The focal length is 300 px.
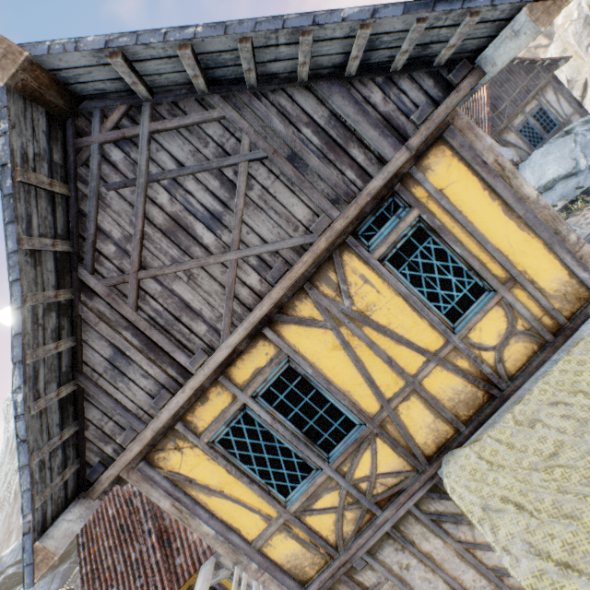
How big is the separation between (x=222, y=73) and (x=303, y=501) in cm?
485

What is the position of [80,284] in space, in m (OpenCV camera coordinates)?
(-2.28, -0.11, 3.14)

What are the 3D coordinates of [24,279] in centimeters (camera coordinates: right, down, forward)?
(-233, -13, 254)

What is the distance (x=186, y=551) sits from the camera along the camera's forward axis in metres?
7.06

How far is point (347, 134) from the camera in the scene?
3072 mm

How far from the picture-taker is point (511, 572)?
2.39m

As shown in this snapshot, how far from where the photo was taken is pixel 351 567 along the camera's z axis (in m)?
3.89

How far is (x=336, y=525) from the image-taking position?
12.4 feet

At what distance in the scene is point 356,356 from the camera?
11.6 ft

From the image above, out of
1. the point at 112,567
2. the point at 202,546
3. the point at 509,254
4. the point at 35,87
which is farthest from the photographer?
the point at 112,567

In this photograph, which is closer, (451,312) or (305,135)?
(305,135)

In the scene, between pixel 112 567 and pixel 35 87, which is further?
pixel 112 567

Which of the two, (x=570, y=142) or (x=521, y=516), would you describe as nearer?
(x=521, y=516)

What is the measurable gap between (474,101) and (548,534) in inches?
677

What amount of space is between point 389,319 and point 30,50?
13.3 feet

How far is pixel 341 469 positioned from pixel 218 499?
1584 millimetres

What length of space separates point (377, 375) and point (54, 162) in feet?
13.4

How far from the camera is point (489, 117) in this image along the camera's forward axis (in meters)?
13.1

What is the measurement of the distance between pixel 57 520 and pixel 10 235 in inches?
110

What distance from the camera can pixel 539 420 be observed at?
3016 millimetres

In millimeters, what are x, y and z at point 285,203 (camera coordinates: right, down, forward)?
(-102, -971, 3123)

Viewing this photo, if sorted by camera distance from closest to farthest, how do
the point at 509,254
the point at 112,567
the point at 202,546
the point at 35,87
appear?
the point at 35,87 → the point at 509,254 → the point at 202,546 → the point at 112,567

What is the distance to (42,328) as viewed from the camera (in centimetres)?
275
